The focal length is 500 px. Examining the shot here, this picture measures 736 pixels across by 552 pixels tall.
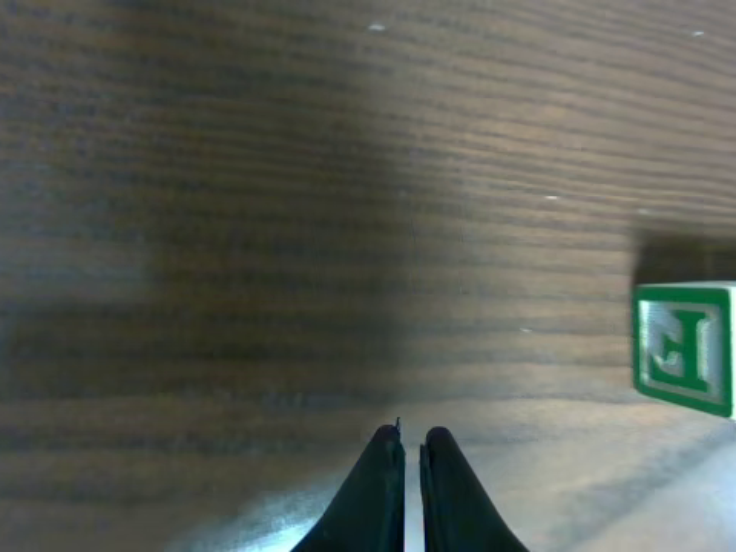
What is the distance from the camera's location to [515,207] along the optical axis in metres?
0.121

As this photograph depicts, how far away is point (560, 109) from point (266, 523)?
11.9cm

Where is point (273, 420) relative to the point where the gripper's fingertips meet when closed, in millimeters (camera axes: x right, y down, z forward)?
(-27, -4, 9)

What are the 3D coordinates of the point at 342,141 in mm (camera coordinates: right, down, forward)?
(-5, -29, 108)

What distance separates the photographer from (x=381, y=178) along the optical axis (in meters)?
0.111

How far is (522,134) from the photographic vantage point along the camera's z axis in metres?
0.121

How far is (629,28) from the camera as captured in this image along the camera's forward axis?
131 millimetres

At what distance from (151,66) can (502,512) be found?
0.411 feet

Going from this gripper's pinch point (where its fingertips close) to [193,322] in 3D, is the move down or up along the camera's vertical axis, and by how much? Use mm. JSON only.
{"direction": "up", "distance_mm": 25}

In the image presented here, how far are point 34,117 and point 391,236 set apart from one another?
0.070m

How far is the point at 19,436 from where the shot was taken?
0.302 feet

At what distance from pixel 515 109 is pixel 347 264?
5.8 centimetres

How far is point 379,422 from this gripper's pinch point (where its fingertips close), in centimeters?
1.7

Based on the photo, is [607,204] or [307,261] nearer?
[307,261]

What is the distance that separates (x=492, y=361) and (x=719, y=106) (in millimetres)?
108

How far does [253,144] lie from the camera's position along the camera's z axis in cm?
10.3

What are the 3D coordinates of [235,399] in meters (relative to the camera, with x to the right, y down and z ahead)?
(-0.026, 0.025, 0.102)

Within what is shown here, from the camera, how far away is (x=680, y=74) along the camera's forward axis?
0.137 m

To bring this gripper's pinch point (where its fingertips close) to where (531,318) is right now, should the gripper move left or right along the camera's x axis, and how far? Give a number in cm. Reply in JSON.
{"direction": "right", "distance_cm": 3.3}

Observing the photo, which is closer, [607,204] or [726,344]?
[726,344]

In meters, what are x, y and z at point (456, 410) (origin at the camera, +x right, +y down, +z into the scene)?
(0.021, 0.032, 0.116)

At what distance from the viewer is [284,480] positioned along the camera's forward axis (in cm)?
10.5

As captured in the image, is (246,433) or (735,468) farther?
(735,468)

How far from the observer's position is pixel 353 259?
109 millimetres

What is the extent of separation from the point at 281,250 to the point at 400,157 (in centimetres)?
3.4
